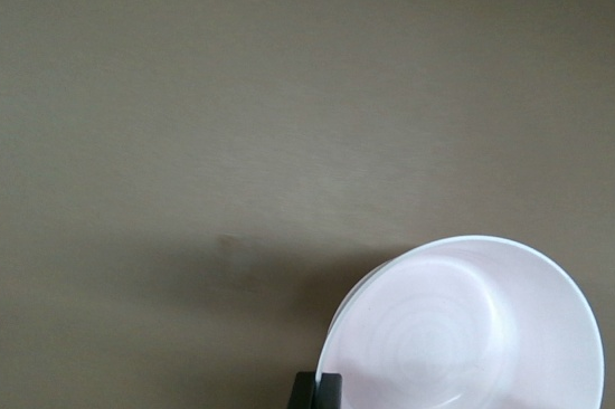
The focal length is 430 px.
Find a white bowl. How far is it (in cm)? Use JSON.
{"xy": [466, 344], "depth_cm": 20.1}
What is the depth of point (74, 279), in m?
0.22
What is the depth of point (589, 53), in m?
0.23
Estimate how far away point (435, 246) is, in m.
0.17
